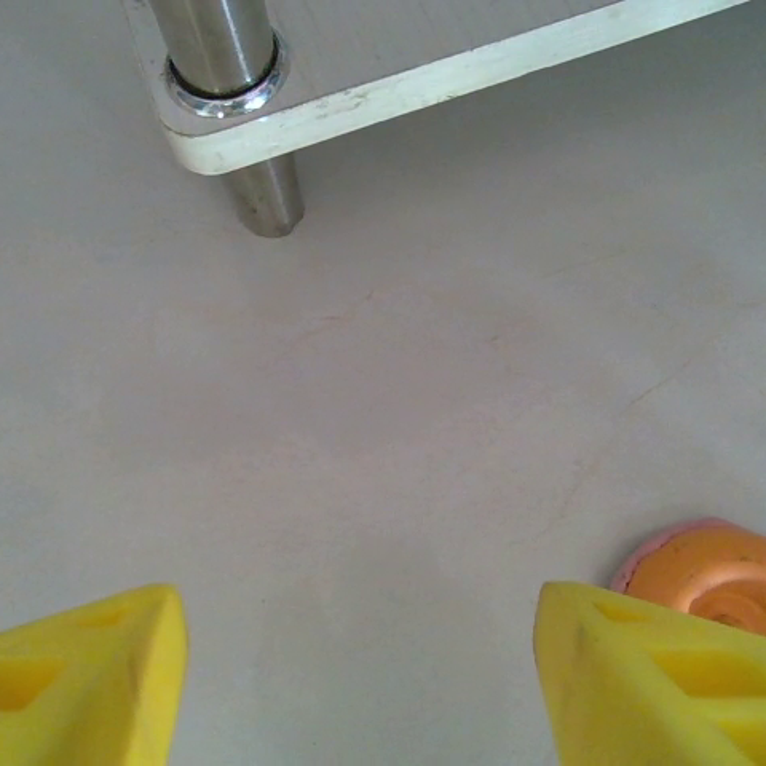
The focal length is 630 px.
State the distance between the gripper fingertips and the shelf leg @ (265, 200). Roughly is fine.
Looks like 14 cm.

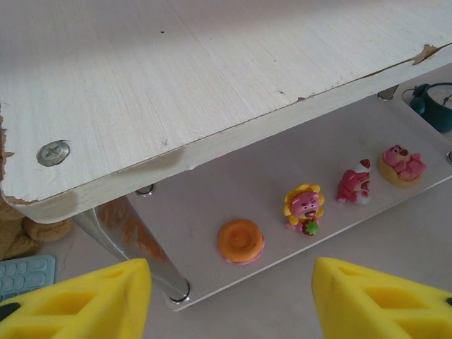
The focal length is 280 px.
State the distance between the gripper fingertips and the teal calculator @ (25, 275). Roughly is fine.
Looks like 44 cm.

